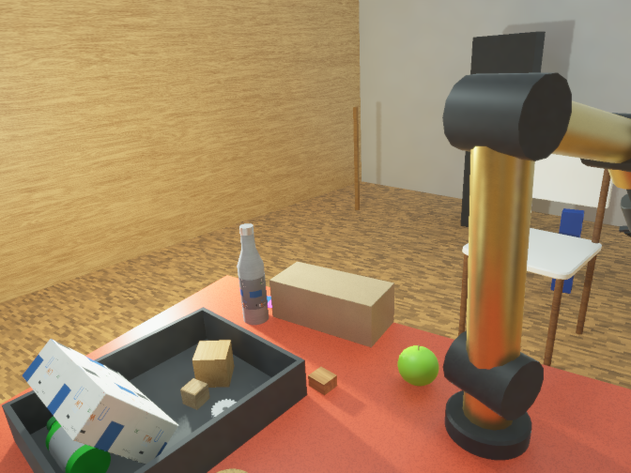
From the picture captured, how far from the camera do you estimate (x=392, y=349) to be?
950mm

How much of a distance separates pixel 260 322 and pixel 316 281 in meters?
0.163

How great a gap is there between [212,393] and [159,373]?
0.134 metres

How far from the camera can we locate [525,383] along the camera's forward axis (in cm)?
66.1

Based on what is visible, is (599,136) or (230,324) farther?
(230,324)

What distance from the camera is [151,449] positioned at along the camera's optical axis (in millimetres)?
677

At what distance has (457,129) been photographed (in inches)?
22.12

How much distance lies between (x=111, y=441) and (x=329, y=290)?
51.1 cm

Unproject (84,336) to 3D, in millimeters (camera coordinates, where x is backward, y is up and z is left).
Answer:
(-2394, -534, 1229)

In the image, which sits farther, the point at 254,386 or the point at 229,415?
the point at 254,386

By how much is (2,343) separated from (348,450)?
2.395 m

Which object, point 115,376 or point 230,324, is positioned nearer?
point 115,376

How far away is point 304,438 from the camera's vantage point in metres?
0.736

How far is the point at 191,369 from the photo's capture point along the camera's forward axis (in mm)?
906

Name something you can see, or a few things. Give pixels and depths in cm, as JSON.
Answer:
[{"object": "bottle", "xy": [74, 451], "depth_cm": 64.2}, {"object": "box", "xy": [99, 404], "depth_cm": 59.7}, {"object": "block", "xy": [194, 393], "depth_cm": 78.7}]

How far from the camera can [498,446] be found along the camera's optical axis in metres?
0.676

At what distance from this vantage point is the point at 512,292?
0.611 metres

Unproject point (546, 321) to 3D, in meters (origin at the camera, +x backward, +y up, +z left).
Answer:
(-2.370, -0.419, -1.130)
